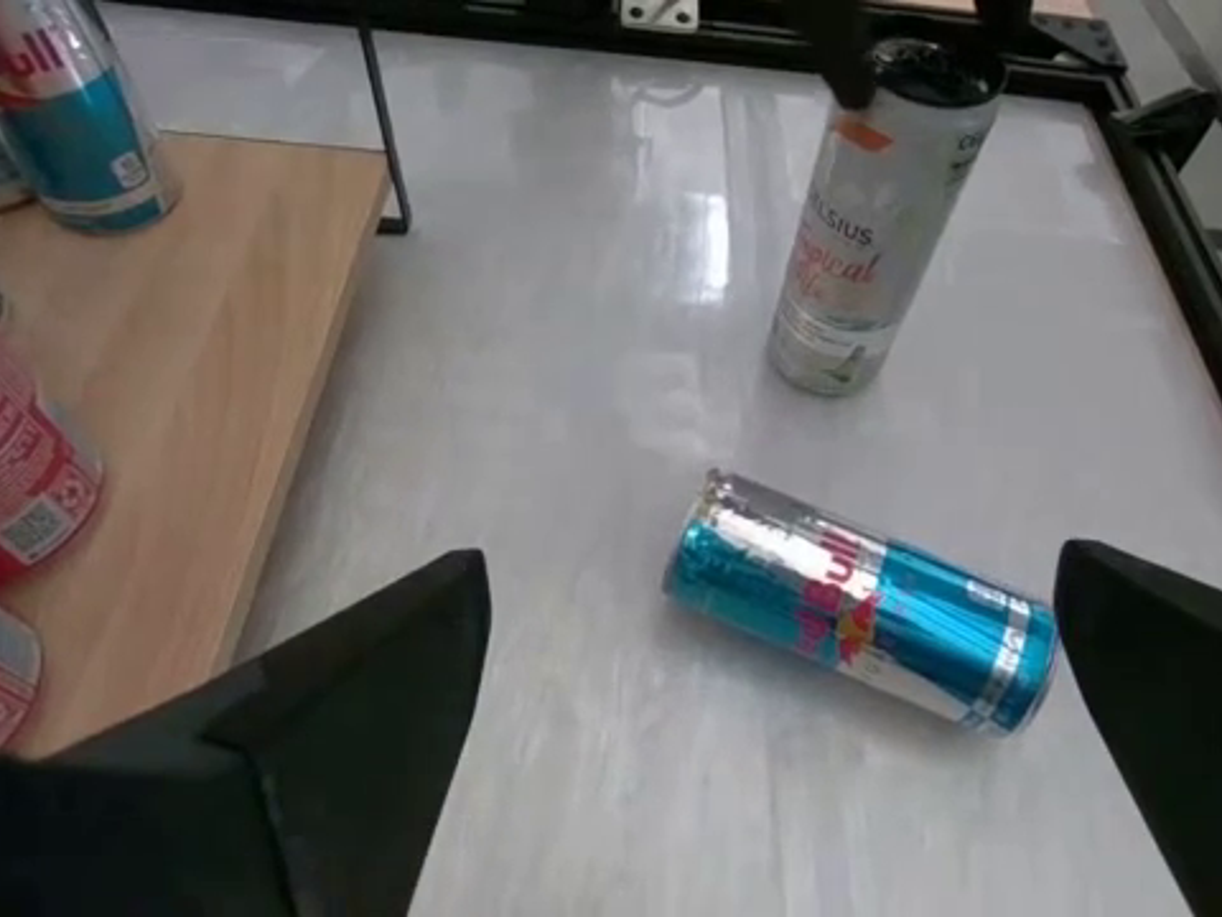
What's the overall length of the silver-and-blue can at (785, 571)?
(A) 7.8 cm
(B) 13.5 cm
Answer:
B
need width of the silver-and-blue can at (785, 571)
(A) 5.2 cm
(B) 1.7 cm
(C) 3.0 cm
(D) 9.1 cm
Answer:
A
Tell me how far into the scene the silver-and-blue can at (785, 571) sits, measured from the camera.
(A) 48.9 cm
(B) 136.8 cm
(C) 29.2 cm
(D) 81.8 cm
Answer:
C
